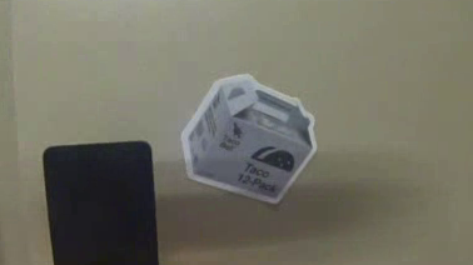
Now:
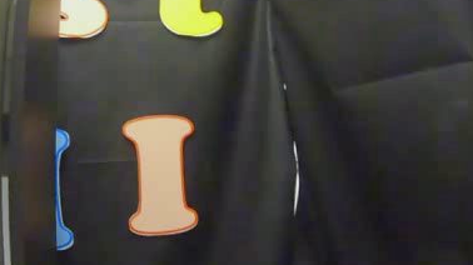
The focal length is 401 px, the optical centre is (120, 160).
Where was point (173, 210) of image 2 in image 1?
hidden
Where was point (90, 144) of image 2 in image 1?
hidden
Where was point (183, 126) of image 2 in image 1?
hidden
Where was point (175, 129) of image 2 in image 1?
hidden
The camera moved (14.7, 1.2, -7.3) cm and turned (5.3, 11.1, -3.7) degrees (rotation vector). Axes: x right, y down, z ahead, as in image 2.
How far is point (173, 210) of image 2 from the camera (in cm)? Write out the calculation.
Same point in image 1: hidden, so can't triangulate
Depth by eye ≈ 90.5 cm
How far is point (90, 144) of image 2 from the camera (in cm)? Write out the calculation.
Same point in image 1: hidden, so can't triangulate
Depth by eye ≈ 89.3 cm
